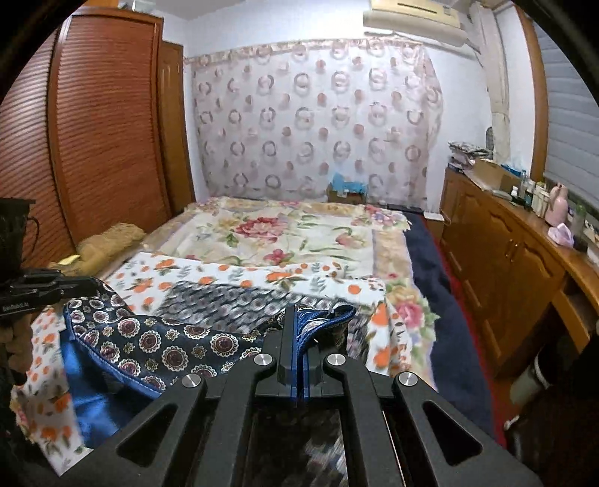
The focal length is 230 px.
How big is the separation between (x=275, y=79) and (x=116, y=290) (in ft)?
6.158

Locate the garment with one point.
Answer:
[168, 344]

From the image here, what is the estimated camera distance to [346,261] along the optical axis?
860 mm

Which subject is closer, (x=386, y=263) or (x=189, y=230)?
(x=386, y=263)

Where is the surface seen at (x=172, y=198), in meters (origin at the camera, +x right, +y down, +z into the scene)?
(-0.745, -0.336, 1.209)

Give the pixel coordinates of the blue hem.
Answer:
[325, 318]

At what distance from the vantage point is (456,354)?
0.471m

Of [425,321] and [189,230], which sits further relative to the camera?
[189,230]

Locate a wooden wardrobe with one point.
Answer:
[93,131]

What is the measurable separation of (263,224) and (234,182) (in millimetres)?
1117

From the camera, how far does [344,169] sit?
5.986 ft

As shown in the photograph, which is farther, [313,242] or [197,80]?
[197,80]

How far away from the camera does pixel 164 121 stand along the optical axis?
0.978 m

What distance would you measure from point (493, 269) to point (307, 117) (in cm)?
170.8

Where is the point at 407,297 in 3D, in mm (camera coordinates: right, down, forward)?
(334, 130, 669)

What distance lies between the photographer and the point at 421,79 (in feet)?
4.165

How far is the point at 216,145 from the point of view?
73.40 inches

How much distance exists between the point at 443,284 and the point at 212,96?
7.059ft

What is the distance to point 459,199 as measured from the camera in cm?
145.1

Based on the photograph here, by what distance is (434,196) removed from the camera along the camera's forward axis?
5.834ft
